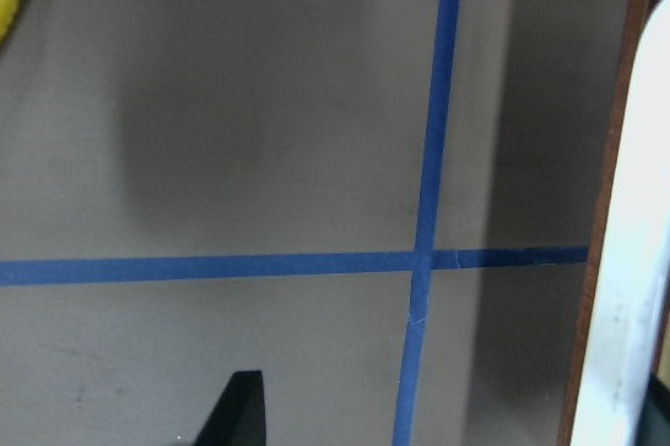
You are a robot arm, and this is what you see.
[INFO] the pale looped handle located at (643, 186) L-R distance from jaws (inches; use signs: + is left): -1.6
